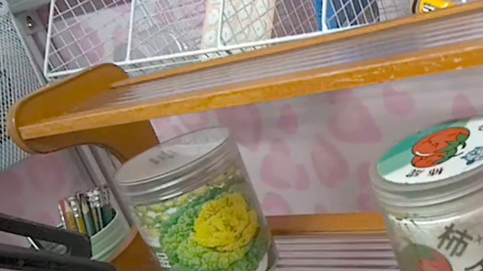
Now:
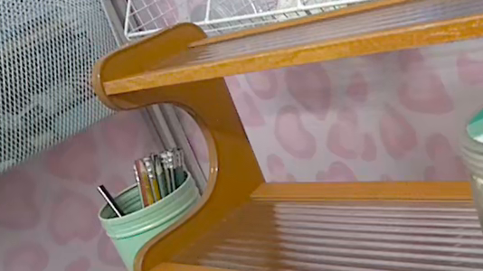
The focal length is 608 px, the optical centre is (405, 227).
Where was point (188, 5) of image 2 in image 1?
[113, 42]
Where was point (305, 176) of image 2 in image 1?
hidden
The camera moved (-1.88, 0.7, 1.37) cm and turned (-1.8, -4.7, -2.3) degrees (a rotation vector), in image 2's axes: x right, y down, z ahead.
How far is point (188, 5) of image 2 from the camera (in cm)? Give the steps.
Same point in image 1: (113, 42)
Lens distortion: small, but non-square pixels can throw off triangulation
Depth by eye: about 79.4 cm
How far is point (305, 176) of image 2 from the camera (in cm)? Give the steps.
Same point in image 1: hidden, so can't triangulate
Depth by eye: about 84.0 cm
